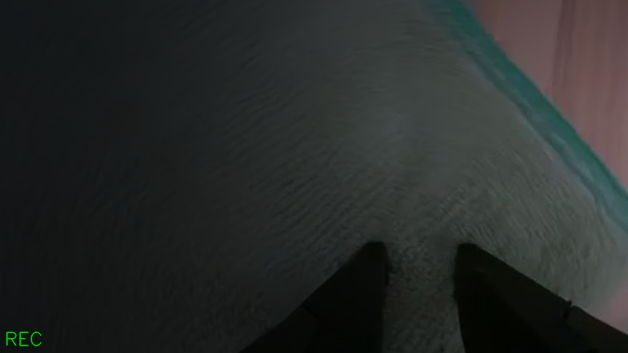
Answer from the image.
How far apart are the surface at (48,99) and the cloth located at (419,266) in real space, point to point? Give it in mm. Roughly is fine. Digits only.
73
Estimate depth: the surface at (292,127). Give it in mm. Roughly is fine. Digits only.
91
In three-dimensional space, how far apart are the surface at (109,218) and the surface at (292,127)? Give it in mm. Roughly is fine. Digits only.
36
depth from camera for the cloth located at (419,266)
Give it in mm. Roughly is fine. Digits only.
91
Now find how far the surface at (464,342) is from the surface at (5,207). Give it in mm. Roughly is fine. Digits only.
86
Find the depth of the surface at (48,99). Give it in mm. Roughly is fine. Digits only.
86
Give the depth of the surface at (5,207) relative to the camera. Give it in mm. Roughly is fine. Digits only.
83
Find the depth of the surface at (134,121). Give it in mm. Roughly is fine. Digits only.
88
